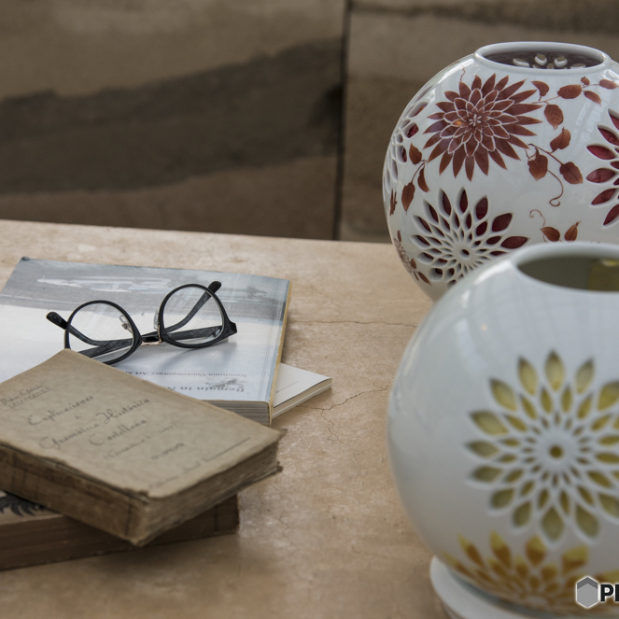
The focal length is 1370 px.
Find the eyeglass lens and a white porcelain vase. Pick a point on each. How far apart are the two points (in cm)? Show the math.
Eyeglass lens: at (101, 331), depth ≈ 112.7 cm
White porcelain vase: at (529, 160), depth ≈ 104.4 cm
Offset across the image ≈ 36.1 cm
Depth offset = 112.7 − 104.4 = 8.3 cm
Straight-line distance = √(offset across the image² + depth offset²) = √(36.1² + 8.3²) = 37.0 cm
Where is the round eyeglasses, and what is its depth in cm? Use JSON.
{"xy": [172, 325], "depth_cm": 113.8}
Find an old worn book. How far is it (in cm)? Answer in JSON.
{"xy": [101, 445], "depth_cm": 91.7}
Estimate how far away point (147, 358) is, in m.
1.09
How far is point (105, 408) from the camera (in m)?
0.97
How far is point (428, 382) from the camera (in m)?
0.81
